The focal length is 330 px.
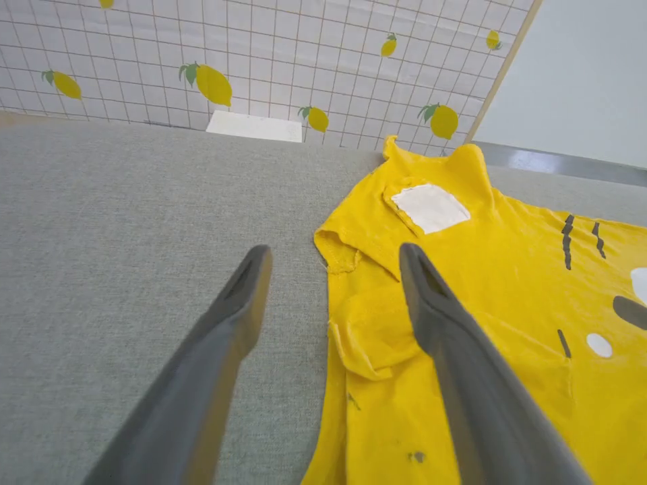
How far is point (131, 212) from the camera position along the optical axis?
23.2cm

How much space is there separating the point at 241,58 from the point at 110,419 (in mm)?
745

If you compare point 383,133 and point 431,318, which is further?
point 383,133

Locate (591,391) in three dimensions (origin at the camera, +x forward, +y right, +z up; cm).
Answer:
(18.8, 15.7, -8.7)

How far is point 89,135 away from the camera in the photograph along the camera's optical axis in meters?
0.303

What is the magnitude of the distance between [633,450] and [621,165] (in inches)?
59.47

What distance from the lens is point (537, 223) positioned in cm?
29.8

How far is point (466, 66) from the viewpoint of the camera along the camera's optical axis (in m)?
0.743

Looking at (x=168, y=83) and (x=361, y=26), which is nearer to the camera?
(x=361, y=26)

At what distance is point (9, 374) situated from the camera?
151 mm

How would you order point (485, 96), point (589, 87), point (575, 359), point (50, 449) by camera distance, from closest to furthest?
point (50, 449) < point (575, 359) < point (485, 96) < point (589, 87)

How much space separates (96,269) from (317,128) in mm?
726

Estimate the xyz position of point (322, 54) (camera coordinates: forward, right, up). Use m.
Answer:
(0.710, -0.002, 0.418)

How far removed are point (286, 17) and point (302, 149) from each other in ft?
1.562

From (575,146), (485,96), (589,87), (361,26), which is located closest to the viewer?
(361,26)

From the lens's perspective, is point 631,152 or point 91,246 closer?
point 91,246

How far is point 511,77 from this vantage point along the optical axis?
946 mm

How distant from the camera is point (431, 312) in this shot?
8.0cm

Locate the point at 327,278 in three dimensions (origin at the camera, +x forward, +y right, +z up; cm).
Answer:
(21.7, 0.3, -2.3)

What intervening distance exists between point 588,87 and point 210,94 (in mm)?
1131

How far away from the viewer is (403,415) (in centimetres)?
15.9

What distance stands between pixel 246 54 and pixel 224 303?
76.5 centimetres

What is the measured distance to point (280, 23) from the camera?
0.660 metres
